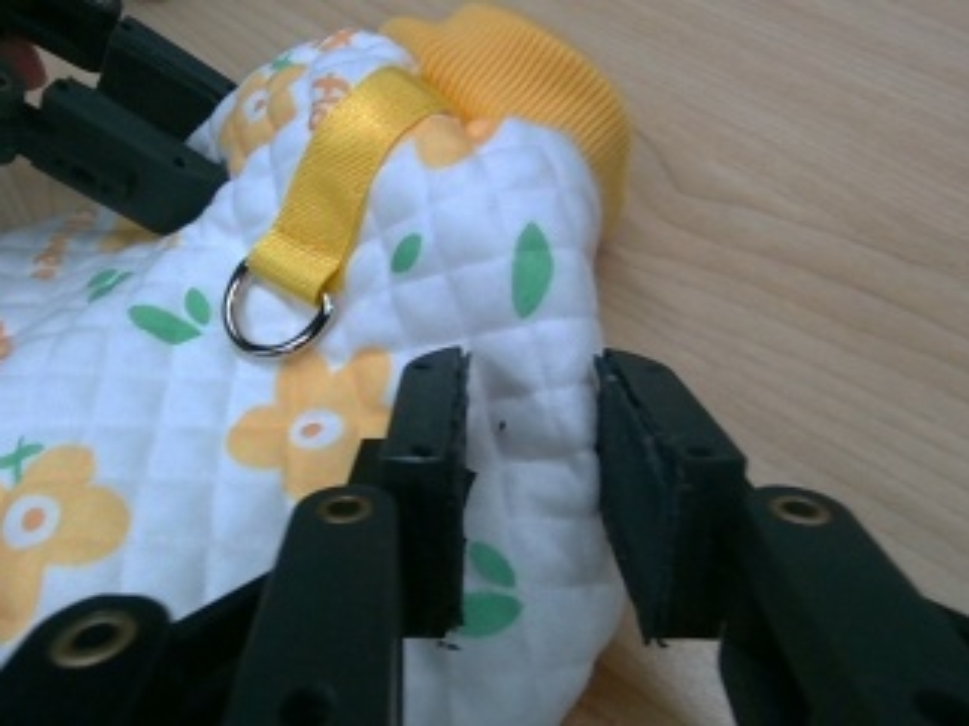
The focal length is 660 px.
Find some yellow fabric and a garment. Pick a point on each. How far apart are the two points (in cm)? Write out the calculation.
Yellow fabric: at (298, 255), depth ≈ 11.7 cm
Garment: at (80, 458), depth ≈ 10.6 cm
Gap across the image ≈ 4.8 cm
Depth gap = 11.7 − 10.6 = 1.1 cm
Total distance = √(gap across the image² + depth gap²) = √(4.8² + 1.1²) = 4.9 cm
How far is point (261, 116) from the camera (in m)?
0.135
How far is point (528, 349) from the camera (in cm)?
9.5
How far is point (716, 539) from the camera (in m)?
0.069
